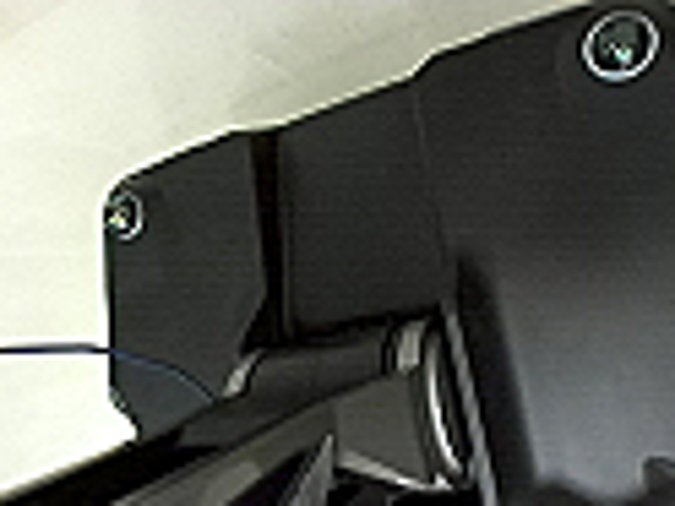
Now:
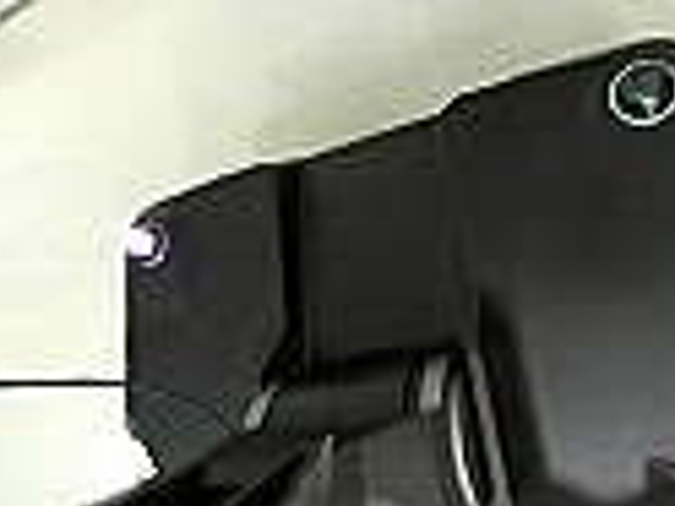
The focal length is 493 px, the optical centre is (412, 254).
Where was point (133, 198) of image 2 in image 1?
[109, 171]
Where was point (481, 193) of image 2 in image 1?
[457, 155]
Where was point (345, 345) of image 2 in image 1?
[327, 312]
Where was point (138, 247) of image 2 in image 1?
[115, 220]
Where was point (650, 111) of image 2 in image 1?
[624, 66]
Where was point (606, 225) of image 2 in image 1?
[582, 184]
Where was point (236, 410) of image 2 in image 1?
[216, 378]
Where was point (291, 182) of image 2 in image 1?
[268, 149]
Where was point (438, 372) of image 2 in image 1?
[416, 334]
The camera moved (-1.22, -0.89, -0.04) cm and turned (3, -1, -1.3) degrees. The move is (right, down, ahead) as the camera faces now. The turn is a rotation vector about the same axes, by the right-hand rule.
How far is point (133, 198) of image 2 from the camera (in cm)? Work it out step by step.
Same point in image 1: (109, 171)
Lens distortion: small
Corrected for the turn = (109, 171) rotated by (-3, 1, 1.3) degrees = (125, 191)
Shift in x = 125 - 133 = -8 px, too small to triangulate
Depth ≈ 93.8 cm
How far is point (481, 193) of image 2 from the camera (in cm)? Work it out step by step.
Same point in image 1: (457, 155)
Lens distortion: small
Corrected for the turn = (457, 155) rotated by (-3, 1, 1.3) degrees = (467, 183)
Shift in x = 467 - 481 = -14 px
Pixels from centre = 467 - 412 = 55 px
Depth = (focal length * move right - pixels from centre * move ahead) / shift = (493 * (-1.22) - 55 * (-0.04)) / (-14) = (-601.46 - (-2.2)) / (-14) = -599.26 / (-14) = 42.8 cm
